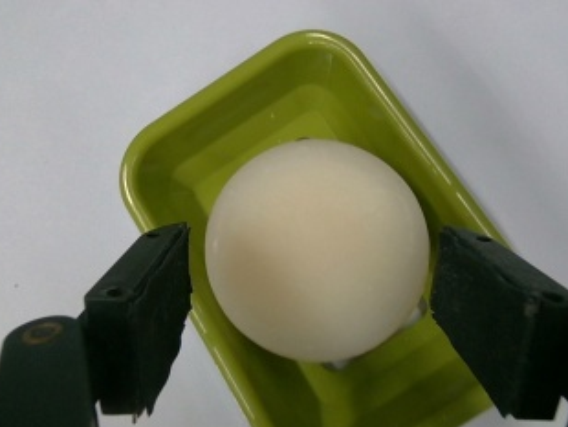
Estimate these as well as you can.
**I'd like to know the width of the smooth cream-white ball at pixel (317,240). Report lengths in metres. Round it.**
0.06 m

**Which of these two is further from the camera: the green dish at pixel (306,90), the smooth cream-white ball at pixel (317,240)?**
the green dish

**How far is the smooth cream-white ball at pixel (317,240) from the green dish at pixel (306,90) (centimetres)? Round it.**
7 cm

